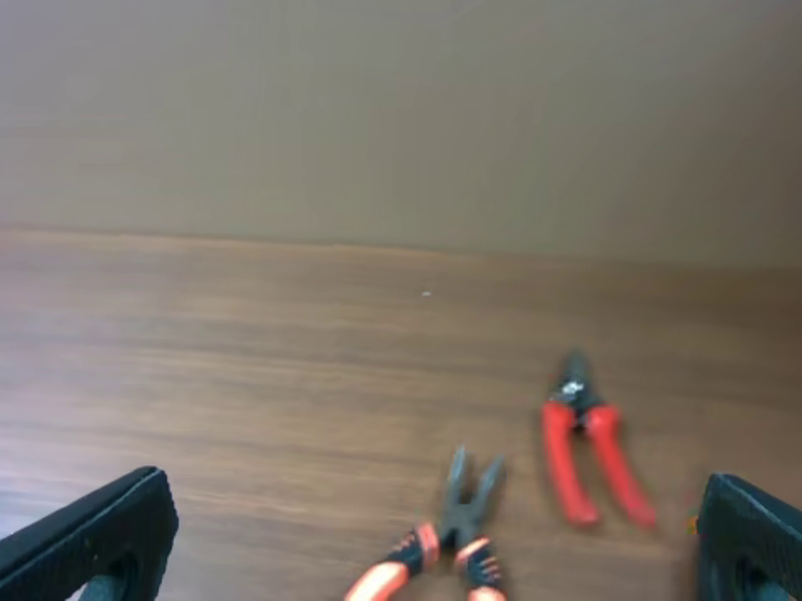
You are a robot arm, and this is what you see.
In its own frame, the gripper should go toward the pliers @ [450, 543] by 0.7cm to the right and 17.3cm down.
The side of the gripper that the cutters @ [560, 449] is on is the right.
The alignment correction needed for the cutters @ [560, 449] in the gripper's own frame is 7.6cm to the right and 15.4cm down.
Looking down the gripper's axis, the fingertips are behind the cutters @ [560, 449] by 19.6cm.
